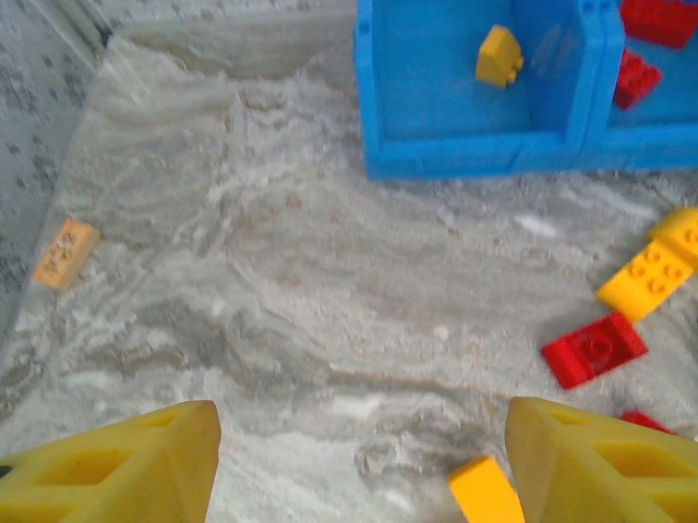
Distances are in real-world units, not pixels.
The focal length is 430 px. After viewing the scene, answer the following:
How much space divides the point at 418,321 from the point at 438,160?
120mm

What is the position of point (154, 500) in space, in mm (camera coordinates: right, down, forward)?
(-31, 38, 67)

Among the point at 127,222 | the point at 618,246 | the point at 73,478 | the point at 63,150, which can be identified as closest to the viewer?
the point at 73,478

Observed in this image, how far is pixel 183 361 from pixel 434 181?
25.0 cm

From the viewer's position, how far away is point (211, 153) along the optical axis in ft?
1.326

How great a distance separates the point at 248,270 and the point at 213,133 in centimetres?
15.2

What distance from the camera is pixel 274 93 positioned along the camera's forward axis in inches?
16.59

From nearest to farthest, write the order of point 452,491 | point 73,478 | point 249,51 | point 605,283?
point 73,478 → point 452,491 → point 605,283 → point 249,51

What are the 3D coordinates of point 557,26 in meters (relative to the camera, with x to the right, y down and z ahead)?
(0.147, -0.170, 0.305)

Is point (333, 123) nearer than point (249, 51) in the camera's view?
Yes

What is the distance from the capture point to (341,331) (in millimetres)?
325

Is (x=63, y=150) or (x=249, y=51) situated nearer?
(x=249, y=51)

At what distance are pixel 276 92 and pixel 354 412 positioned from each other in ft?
1.015

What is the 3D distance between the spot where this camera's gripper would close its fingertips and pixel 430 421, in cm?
22.1

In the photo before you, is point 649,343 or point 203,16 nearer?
point 649,343

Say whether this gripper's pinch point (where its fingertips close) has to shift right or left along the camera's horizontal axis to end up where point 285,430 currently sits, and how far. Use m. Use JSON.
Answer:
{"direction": "left", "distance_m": 0.051}

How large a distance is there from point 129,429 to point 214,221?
318 mm

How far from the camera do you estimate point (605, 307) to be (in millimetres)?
307

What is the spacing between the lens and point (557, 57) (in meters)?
0.306

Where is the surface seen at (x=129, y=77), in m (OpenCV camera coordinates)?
(-0.242, -0.199, 0.456)

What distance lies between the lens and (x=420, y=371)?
12.10 inches

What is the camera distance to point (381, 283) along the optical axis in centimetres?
33.5

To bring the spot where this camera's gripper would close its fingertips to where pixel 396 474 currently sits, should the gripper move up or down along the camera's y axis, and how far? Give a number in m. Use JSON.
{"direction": "down", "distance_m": 0.107}

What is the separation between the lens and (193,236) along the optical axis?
1.222 feet

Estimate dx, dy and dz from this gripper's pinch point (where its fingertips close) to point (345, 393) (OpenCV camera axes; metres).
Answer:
(-0.008, 0.060, 0.215)

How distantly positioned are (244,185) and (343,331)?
163mm

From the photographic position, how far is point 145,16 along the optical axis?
50.2cm
